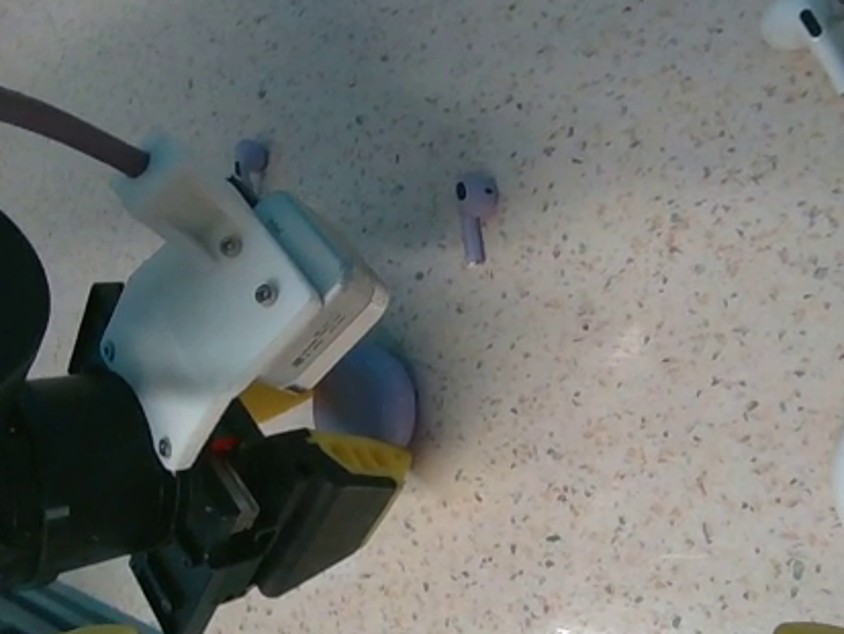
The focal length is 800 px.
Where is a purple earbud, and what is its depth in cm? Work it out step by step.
Position in the image: (475, 193)
Endpoints: (477, 174), (477, 264)
Size in the image = 264 − 174 = 90 px
Real size ≈ 3.1 cm
Distance from the camera = focal length × real size / size in the image = 800 × 3.1 / 90 = 27.6 cm
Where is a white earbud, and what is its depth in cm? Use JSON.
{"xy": [798, 19], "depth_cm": 20.3}
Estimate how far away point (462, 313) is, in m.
0.296
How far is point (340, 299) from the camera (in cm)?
20.9
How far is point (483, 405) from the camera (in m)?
0.290
